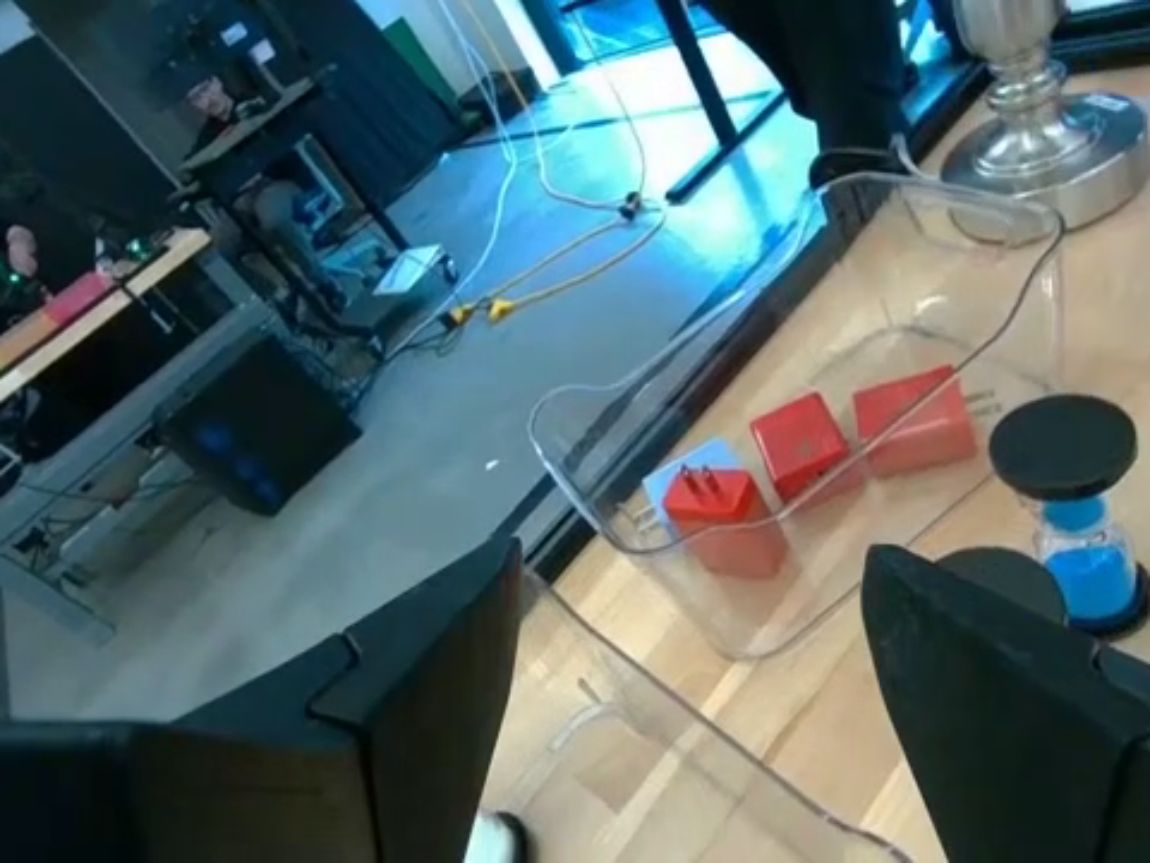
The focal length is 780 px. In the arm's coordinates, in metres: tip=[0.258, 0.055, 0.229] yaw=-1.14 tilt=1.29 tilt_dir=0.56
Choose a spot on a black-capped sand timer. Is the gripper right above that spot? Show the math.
Black-capped sand timer: pixel (1067, 439)
Going straight down, the gripper lands: below the image
Gap right in the image ≈ 0.100 m
Gap up in the image ≈ 0.141 m
Image right, in the arm's axes = (cos(yaw), sin(yaw)) = (cos(-1.14), sin(-1.14)) = (0.418, -0.909)
Image up, in the arm's axes = (-sin(yaw), cos(yaw)) = (0.909, 0.418)
Move = gap right × image right + gap up × image up = 0.100 × (0.418, -0.909) + 0.141 × (0.909, 0.418) = (0.170, -0.032) m
Target = tip + move = (0.258, 0.055) + (0.170, -0.032) = (0.428, 0.023) m
Length of the move = √(0.170² + (-0.032)²) = 0.173 m
Lined up (within 0.02 m)? 0.173 ≥ 0.02, so no
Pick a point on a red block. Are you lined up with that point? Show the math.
Red block: pixel (715, 499)
Going straight down, the gripper lands: below the image
Gap right in the image ≈ -0.042 m
Gap up in the image ≈ 0.225 m
Image right, in the arm's axes = (cos(yaw), sin(yaw)) = (cos(-1.14), sin(-1.14)) = (0.418, -0.909)
Image up, in the arm's axes = (-sin(yaw), cos(yaw)) = (0.909, 0.418)
Move = gap right × image right + gap up × image up = -0.042 × (0.418, -0.909) + 0.225 × (0.909, 0.418) = (0.187, 0.132) m
Target = tip + move = (0.258, 0.055) + (0.187, 0.132) = (0.445, 0.187) m
Length of the move = √(0.187² + 0.132²) = 0.229 m
Lined up (within 0.02 m)? 0.229 ≥ 0.02, so no
